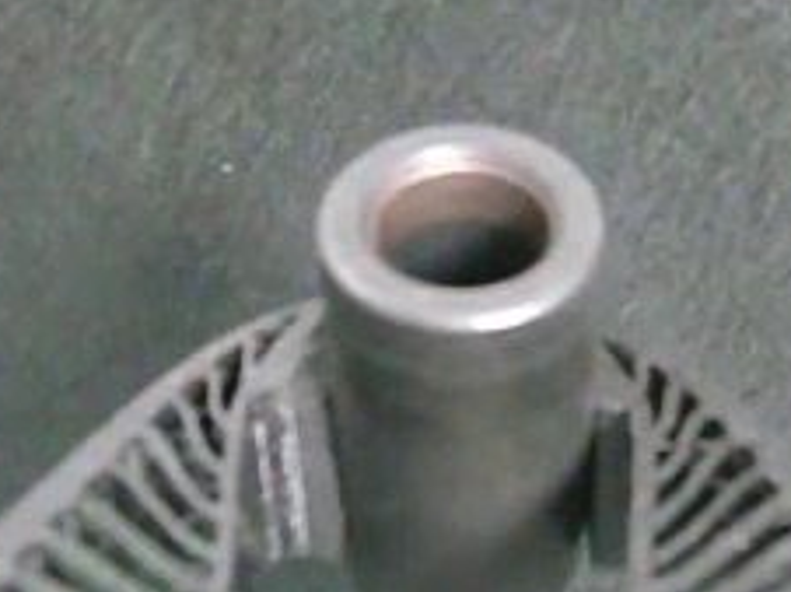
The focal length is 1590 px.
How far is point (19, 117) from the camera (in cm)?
19.5
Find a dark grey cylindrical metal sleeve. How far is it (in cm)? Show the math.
Pixel: (456, 232)
Endpoints: (327, 381), (593, 381)
Apparent size = 593 - 327 = 266 px
Real size ≈ 1.9 cm
Depth = focal length × real size / apparent size = 1590 × 1.9 / 266 = 11.4 cm
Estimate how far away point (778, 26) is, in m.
0.180
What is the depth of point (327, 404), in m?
0.117
